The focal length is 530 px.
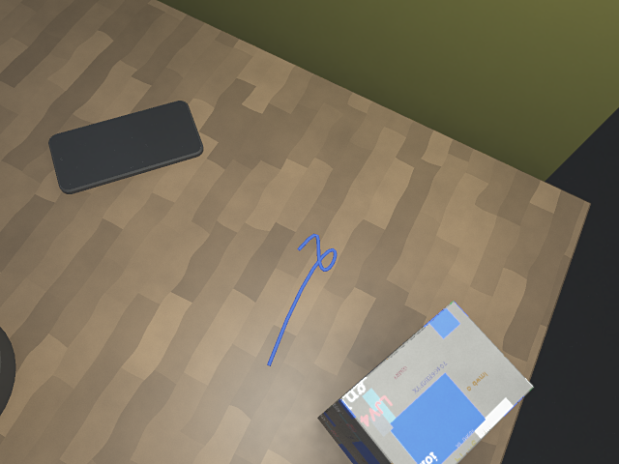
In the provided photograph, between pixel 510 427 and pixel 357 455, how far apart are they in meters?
0.162

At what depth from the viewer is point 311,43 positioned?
85.1 cm

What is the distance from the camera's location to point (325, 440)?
17.87 inches

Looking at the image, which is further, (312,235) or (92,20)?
(92,20)

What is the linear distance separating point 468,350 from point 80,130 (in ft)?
1.447

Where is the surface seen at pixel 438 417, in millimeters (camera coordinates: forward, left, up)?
(300, -73, -105)

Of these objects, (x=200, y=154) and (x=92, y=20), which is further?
(x=92, y=20)

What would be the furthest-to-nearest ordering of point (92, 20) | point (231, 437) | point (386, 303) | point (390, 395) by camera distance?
point (92, 20) > point (386, 303) > point (231, 437) > point (390, 395)

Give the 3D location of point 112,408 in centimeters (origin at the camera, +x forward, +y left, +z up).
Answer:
(45.3, 16.9, -15.2)

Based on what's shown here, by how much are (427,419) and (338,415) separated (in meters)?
0.068

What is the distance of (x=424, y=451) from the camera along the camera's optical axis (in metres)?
0.293

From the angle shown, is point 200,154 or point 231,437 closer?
point 231,437

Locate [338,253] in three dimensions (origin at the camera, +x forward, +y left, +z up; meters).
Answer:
(0.521, -0.029, -0.021)

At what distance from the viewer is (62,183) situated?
20.58 inches

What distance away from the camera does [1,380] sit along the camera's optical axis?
1.414 feet

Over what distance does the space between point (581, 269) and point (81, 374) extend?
1.460 m

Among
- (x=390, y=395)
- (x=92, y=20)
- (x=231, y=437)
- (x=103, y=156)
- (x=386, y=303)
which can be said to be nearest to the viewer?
(x=390, y=395)

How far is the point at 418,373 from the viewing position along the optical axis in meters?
0.309

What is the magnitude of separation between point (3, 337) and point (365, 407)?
33.3 cm

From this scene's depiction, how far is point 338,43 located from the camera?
0.821 meters

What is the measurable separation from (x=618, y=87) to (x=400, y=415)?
55.6 cm

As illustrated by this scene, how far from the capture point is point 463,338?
319 mm

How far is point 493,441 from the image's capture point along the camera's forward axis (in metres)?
0.462
